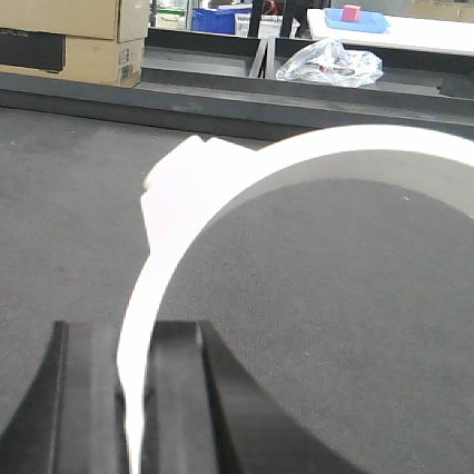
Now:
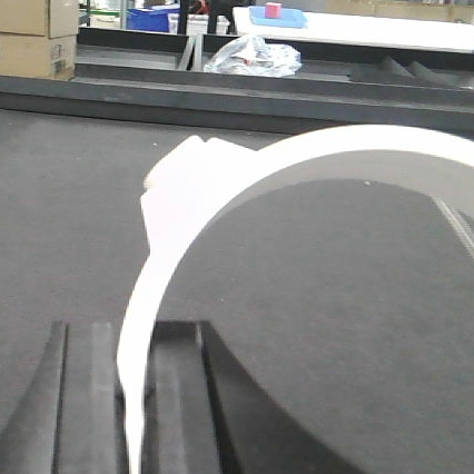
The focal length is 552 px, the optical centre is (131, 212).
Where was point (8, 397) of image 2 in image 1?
hidden
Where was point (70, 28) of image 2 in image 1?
[139, 31]
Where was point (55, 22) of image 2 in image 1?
[124, 25]
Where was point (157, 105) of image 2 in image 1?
[229, 116]
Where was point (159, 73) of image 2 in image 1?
[231, 81]
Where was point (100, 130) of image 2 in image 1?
[167, 142]
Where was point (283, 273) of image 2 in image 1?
[375, 322]
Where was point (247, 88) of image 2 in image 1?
[326, 99]
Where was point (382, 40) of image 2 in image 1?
[473, 49]
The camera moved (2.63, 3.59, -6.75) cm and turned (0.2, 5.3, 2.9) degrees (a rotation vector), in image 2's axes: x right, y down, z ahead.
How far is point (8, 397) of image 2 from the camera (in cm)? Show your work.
Same point in image 1: hidden, so can't triangulate
Depth ≈ 53.0 cm
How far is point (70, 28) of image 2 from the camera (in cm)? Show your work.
Same point in image 1: (139, 31)
Lens distortion: small
With the camera's turn undone = (139, 31) rotated by (-0.2, -5.3, -2.9) degrees = (79, 34)
Shift in x = 79 − 70 = 9 px, too small to triangulate
Depth ≈ 127.1 cm
